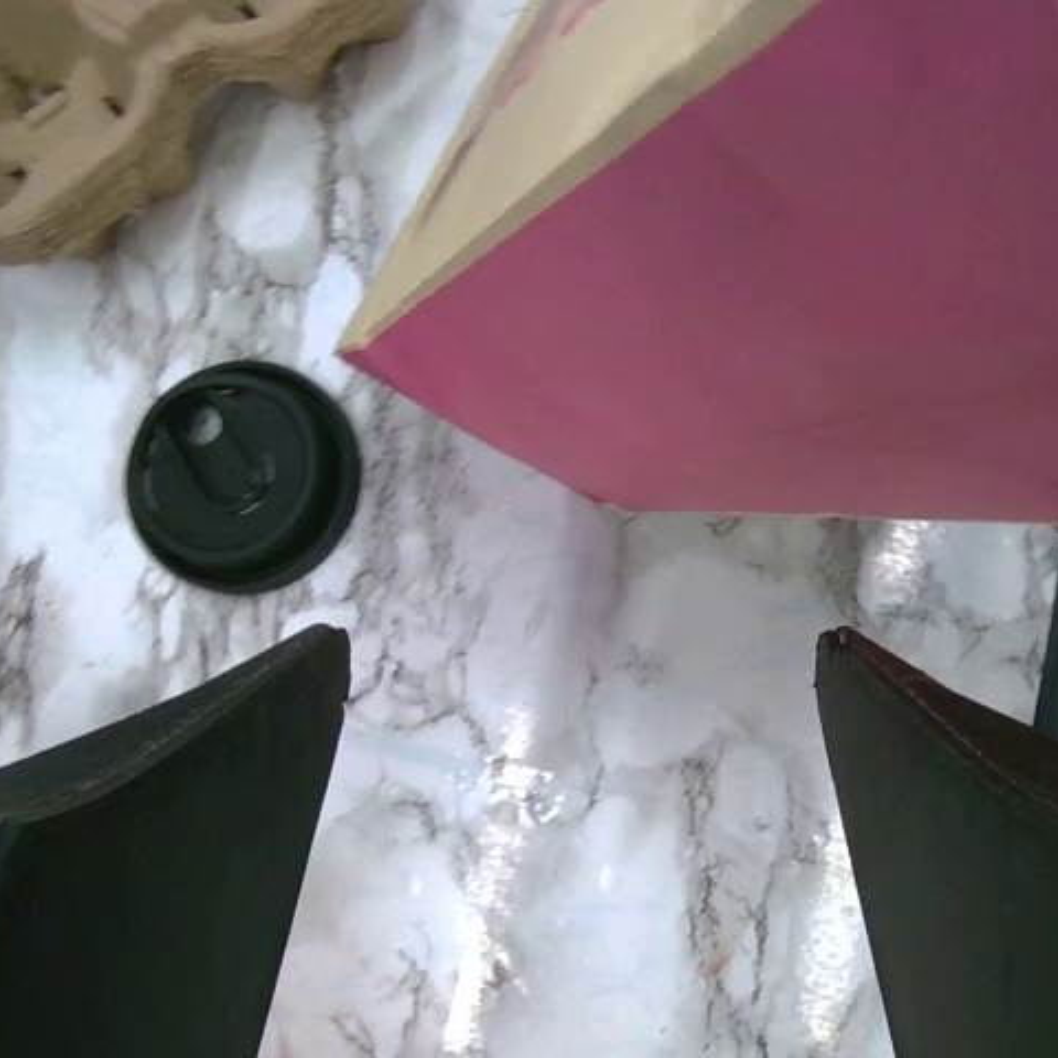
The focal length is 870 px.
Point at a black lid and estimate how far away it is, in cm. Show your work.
Location: (245, 463)
Edges: (128, 477), (358, 477)
Size in the image = 358 - 128 = 230 px
Real size ≈ 8.4 cm
Depth = focal length × real size / size in the image = 870 × 8.4 / 230 = 31.8 cm
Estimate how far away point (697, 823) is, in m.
0.308
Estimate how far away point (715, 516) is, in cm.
32.4
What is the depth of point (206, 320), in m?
0.343
